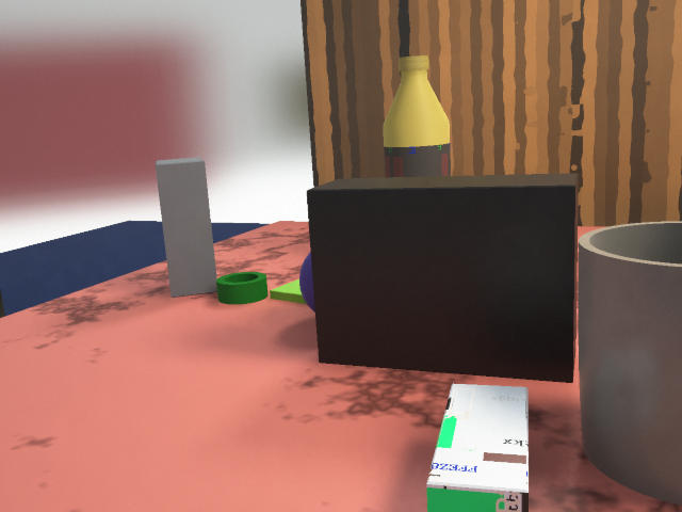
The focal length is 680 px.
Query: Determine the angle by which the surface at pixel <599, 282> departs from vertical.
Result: 0 deg
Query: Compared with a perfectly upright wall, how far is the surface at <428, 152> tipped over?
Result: 0 deg
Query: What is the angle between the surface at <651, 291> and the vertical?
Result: 0 deg
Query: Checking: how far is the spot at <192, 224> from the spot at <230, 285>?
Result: 3.0 in
